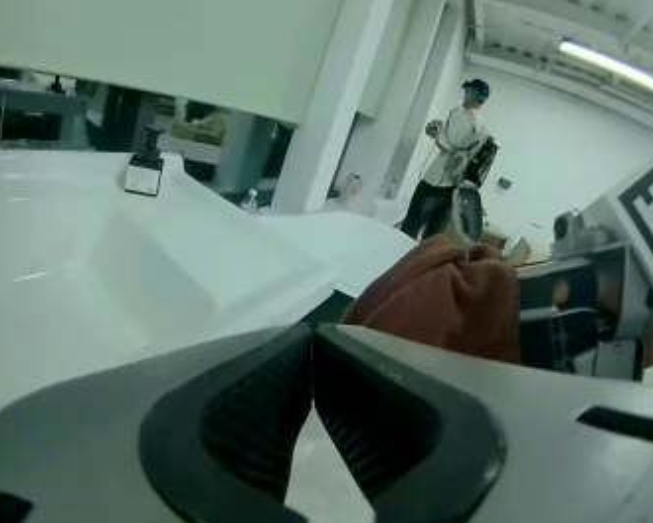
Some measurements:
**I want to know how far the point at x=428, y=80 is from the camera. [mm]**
That's 2464 mm.

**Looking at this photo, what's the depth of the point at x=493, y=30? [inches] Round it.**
Roughly 102 in.

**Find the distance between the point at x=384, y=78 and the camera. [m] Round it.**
1.86 m, roughly.

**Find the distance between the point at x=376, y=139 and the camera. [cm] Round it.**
211 cm from the camera.

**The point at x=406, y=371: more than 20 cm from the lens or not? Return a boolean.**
false

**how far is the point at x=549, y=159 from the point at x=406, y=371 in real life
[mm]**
Straight line: 4473 mm.

